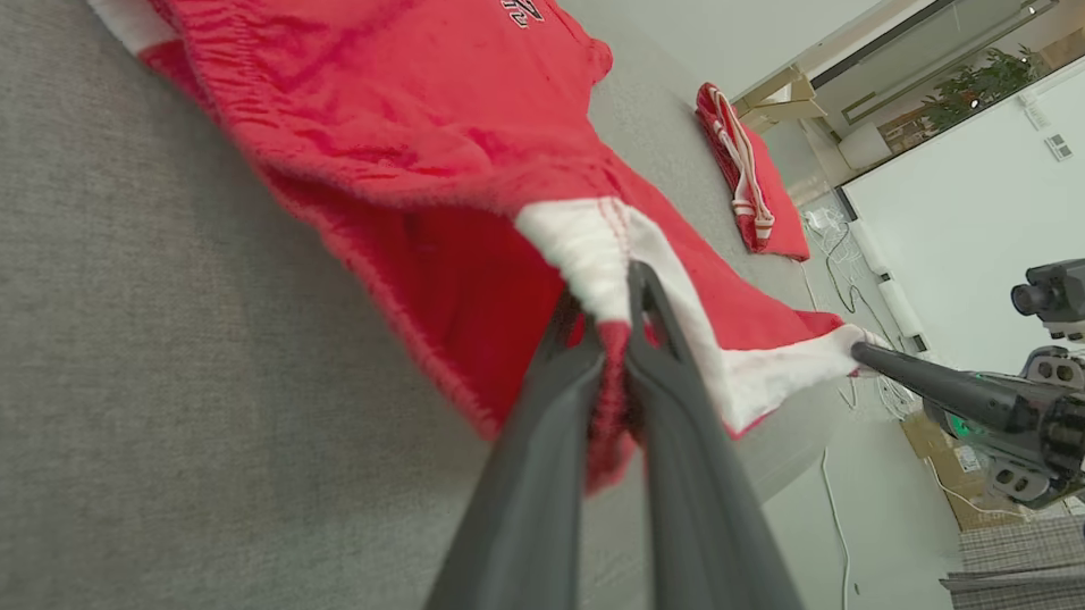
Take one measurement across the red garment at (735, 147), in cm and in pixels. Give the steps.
True size ≈ 19.6 cm
Edge pixels: (706, 83), (784, 255)
Size in pixels = √((784 − 706)² + (255 − 83)²) = 189 px
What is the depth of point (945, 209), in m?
3.60
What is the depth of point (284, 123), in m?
0.15
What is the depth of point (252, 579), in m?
0.13
